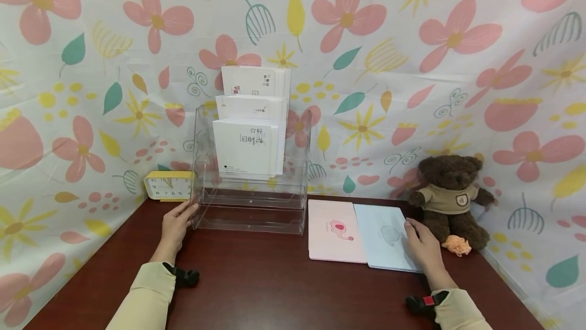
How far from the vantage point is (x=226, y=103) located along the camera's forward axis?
51.8cm

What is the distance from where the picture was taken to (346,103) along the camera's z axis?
1.854 feet

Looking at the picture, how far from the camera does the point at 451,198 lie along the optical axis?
0.621 metres

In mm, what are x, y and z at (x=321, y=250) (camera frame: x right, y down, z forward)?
(94, 244, 560)

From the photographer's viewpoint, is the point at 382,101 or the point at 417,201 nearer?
the point at 382,101

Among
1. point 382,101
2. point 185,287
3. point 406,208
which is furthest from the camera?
point 406,208

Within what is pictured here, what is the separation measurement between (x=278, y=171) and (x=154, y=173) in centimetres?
41.2

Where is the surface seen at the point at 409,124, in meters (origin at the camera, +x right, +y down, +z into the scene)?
(0.316, -0.114, 0.552)

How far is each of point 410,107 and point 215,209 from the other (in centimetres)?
62.4

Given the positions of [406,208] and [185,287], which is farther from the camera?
[406,208]

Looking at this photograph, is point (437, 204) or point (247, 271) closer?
point (247, 271)

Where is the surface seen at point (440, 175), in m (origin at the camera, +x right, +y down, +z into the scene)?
(0.433, 0.032, 0.606)

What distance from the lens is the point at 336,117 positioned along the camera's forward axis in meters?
0.594

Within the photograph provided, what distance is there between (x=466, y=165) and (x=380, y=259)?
0.363 metres

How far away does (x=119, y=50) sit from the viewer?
1.617 feet

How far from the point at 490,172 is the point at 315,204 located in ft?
1.644

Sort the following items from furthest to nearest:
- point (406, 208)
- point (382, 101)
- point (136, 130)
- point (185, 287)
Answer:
point (406, 208)
point (136, 130)
point (382, 101)
point (185, 287)

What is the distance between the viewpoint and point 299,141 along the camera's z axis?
67.0 centimetres

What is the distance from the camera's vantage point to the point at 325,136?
63.5 cm

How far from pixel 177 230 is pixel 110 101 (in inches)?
14.47

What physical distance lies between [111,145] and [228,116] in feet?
1.002

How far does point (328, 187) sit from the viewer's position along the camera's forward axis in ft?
2.471

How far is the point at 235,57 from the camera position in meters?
0.527
